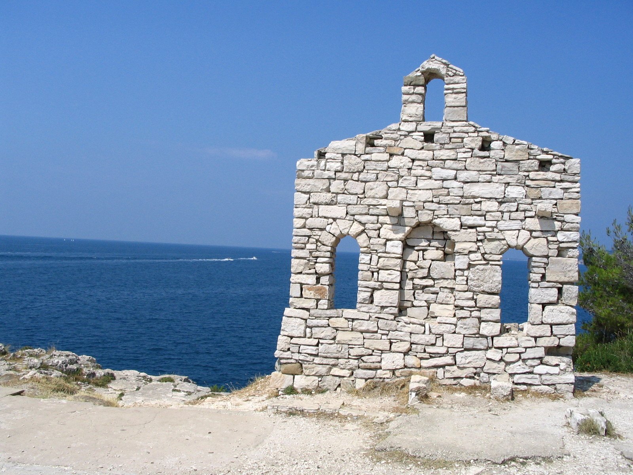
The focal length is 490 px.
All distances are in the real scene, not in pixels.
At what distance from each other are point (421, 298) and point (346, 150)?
297 cm

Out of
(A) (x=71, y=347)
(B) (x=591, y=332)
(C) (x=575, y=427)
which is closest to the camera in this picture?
(C) (x=575, y=427)

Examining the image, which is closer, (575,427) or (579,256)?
(575,427)

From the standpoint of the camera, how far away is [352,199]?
8.80m

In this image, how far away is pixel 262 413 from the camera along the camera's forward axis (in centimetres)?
782

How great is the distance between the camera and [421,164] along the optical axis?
8695mm

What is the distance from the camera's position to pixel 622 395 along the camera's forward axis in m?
8.71

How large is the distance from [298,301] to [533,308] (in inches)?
160

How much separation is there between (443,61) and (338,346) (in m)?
5.42

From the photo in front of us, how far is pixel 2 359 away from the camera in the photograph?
11.7 m

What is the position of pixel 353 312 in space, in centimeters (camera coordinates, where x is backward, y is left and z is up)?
(-873, -66, -133)

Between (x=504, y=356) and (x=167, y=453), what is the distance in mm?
5608

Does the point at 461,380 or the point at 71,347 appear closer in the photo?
the point at 461,380

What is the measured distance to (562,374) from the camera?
844cm

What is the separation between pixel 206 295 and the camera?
154ft

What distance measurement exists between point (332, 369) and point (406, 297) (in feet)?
6.06

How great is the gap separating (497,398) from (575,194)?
3655 mm

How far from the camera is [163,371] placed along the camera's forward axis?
20.3 meters

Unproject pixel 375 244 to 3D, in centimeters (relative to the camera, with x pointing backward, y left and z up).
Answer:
(-874, -105, -12)

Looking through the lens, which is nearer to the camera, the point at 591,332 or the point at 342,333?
the point at 342,333

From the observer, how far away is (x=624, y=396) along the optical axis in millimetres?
8648

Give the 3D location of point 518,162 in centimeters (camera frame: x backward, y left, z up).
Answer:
(-854, -349, 130)

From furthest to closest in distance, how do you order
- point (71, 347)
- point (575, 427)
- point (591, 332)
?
point (71, 347), point (591, 332), point (575, 427)
